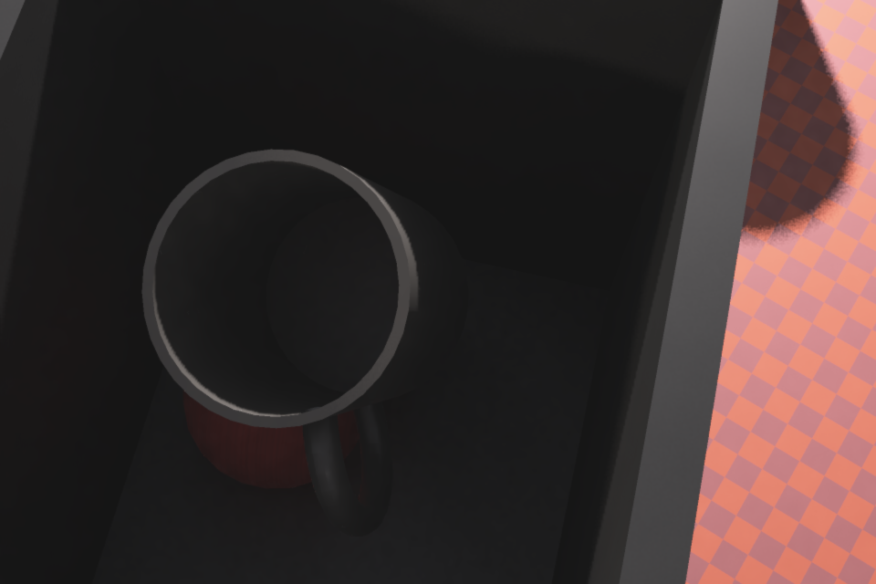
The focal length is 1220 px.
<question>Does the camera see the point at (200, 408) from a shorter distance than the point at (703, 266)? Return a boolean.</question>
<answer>False</answer>
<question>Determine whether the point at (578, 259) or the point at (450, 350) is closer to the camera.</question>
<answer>The point at (450, 350)</answer>
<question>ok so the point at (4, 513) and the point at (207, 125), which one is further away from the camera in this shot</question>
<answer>The point at (207, 125)</answer>
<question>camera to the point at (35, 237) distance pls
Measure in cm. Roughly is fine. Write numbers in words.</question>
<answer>Thirty-five centimetres</answer>
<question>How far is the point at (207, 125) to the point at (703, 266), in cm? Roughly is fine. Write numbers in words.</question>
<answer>Twenty-three centimetres</answer>
